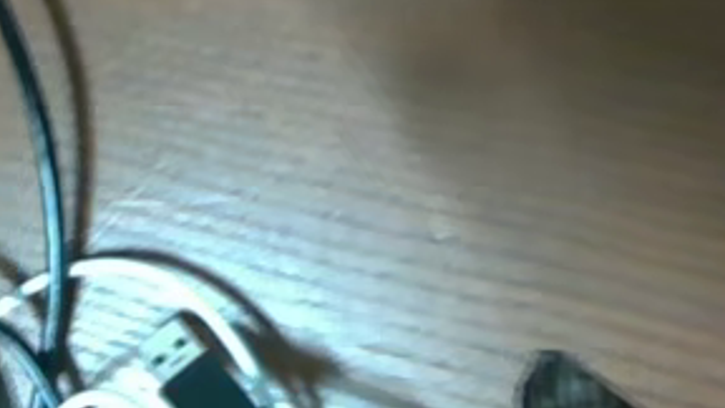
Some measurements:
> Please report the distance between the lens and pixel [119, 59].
Around 182 millimeters.
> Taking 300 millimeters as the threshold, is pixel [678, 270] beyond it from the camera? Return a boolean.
False
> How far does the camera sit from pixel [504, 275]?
Around 179 millimeters.
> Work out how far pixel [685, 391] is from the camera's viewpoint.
Around 177 millimeters.
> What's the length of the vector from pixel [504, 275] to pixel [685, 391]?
Around 42 millimeters.
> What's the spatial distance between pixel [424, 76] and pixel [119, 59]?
Around 69 millimeters.
